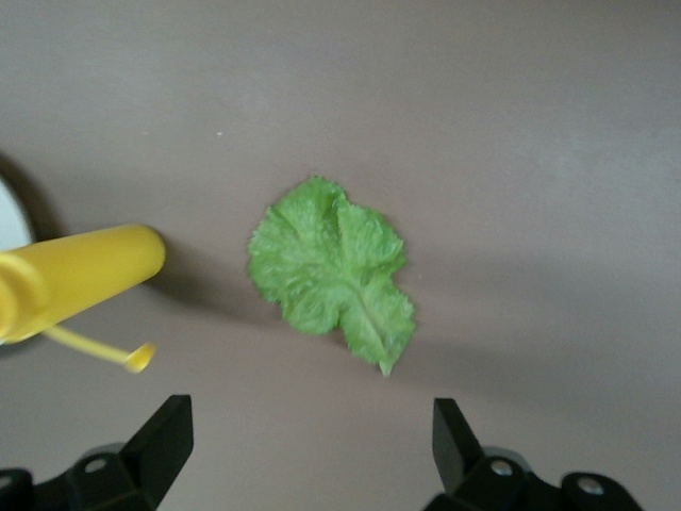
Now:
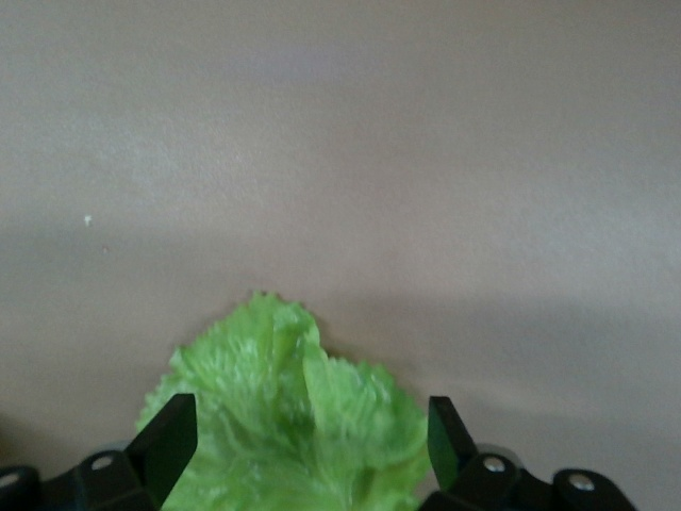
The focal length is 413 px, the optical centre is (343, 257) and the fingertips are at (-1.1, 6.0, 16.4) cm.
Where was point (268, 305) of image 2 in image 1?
[318, 182]
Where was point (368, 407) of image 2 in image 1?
[369, 230]
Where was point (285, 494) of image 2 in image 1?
[326, 281]
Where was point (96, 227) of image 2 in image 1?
[224, 138]
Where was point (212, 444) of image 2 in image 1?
[289, 255]
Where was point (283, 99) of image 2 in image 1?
[325, 67]
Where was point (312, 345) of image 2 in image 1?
[342, 201]
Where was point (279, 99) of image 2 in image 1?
[323, 67]
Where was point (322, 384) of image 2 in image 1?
[347, 219]
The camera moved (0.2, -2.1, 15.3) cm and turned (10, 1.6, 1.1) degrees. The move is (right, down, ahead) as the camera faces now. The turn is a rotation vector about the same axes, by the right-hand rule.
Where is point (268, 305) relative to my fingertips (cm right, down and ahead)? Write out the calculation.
Match in image 1: (318, 182)
Lens distortion: small
With the camera's turn undone = (318, 182) rotated by (-10, -1.6, -1.1) degrees = (306, 255)
Parallax in y = 255 - 305 = -50 px
Pixels from centre = 255 - 257 = -2 px
Depth = (focal length * move down - pixels from centre * move ahead) / parallax = (413 * (-2.1) - (-2) * 15.3) / (-50) = (-867.3 - (-30.6)) / (-50) = -836.7 / (-50) = 16.7 cm
Right of the camera = (x - centre x) * depth / focal length = (268 - 343) * 16.7 / 413 = -3.0 cm
Down from the camera = (y - centre y) * depth / focal length = (305 - 257) * 16.7 / 413 = 1.9 cm
Offset = (right, down, depth) - fingertips = (-3.0, 1.9, 16.7) - (-1.1, 6.0, 16.4) = (-1.9, -4.1, 0.3) cm
Between the fingers? no
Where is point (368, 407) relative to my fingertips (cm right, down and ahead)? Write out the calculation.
Match in image 1: (369, 230)
Lens distortion: small
With the camera's turn undone = (369, 230) rotated by (-10, -1.6, -1.1) degrees = (358, 302)
Parallax in y = 302 - 407 = -105 px
Pixels from centre = 302 - 257 = 45 px
Depth = (focal length * move down - pixels from centre * move ahead) / parallax = (413 * (-2.1) - 45 * 15.3) / (-105) = (-867.3 - 688.5) / (-105) = -1555.8 / (-105) = 14.8 cm
Right of the camera = (x - centre x) * depth / focal length = (368 - 343) * 14.8 / 413 = 0.9 cm
Down from the camera = (y - centre y) * depth / focal length = (407 - 257) * 14.8 / 413 = 5.4 cm
Offset = (right, down, depth) - fingertips = (0.9, 5.4, 14.8) - (-1.1, 6.0, 16.4) = (2.0, -0.6, -1.6) cm
Between the fingers? maybe
